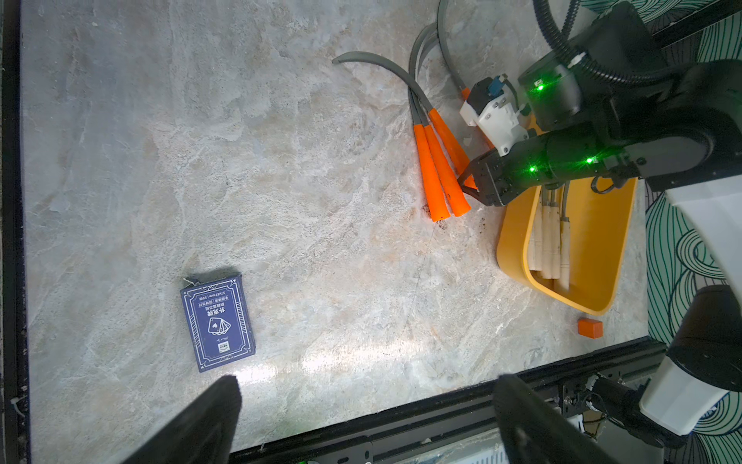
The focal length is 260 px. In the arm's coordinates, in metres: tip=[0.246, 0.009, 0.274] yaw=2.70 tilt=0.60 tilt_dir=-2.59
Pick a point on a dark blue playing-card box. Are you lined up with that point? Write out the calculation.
Dark blue playing-card box: at (215, 305)
Spot straight below the gripper: (297, 282)
Offset right in the image ≈ -0.093 m
Offset up in the image ≈ -0.017 m
Image right, in the arm's axes = (cos(yaw), sin(yaw)) = (cos(2.70), sin(2.70)) = (-0.904, 0.427)
Image up, in the arm's axes = (-sin(yaw), cos(yaw)) = (-0.427, -0.904)
Move = offset right · image right + offset up · image up = -0.093 · (-0.904, 0.427) + (-0.017) · (-0.427, -0.904) = (0.091, -0.024) m
Target = tip + move = (0.246, 0.009) + (0.091, -0.024) = (0.337, -0.015) m
Length of the move = √(0.091² + (-0.024)²) = 0.094 m
Lined up (within 0.02 m)? 0.094 ≥ 0.02, so no
